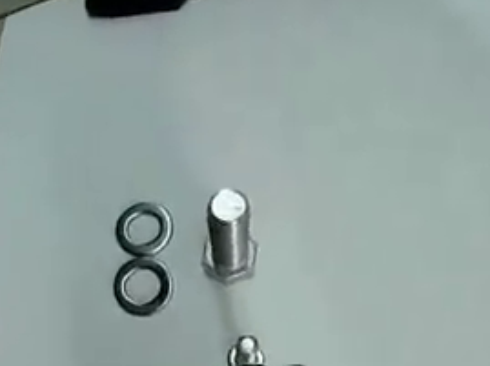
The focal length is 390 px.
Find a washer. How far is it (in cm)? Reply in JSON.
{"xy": [144, 208], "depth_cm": 24.3}
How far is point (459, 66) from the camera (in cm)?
32.5
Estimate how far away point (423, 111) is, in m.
0.29
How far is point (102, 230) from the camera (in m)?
0.24
